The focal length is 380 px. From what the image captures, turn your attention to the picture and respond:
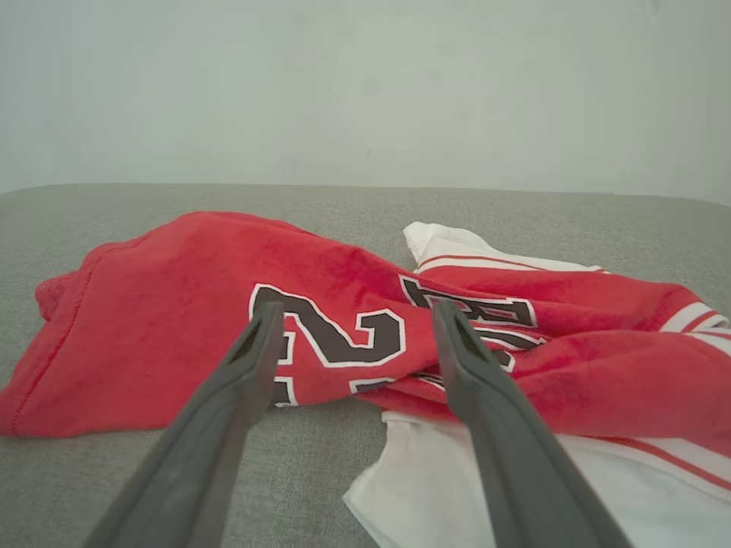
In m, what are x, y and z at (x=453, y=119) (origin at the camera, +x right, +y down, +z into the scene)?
(0.132, -0.232, 0.575)

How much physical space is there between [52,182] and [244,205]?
60.7 cm

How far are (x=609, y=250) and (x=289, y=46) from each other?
1.679 feet

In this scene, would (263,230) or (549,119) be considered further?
(549,119)

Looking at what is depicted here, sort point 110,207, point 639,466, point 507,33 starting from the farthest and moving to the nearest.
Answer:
point 507,33 → point 110,207 → point 639,466

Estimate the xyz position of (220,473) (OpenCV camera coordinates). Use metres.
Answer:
(-0.027, 0.037, 0.066)

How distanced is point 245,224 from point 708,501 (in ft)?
0.839

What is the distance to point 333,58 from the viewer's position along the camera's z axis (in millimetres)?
563

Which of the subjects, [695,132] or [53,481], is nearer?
[53,481]

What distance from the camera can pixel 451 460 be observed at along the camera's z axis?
0.166 meters

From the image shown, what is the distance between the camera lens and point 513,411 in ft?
0.231

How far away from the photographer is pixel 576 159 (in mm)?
571

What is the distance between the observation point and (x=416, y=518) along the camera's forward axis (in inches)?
5.90

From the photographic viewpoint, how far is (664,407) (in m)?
0.123

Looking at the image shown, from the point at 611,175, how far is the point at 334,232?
482 millimetres

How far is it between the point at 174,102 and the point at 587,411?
0.719m

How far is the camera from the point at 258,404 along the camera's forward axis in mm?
87

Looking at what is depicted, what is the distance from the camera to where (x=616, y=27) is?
487 mm

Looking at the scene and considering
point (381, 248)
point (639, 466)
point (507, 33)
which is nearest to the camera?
point (639, 466)

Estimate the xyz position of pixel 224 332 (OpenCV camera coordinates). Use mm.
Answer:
(-75, 31, 197)

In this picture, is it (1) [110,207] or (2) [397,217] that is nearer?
(2) [397,217]

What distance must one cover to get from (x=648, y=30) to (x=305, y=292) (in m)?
0.586

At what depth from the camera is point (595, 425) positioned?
13.4cm
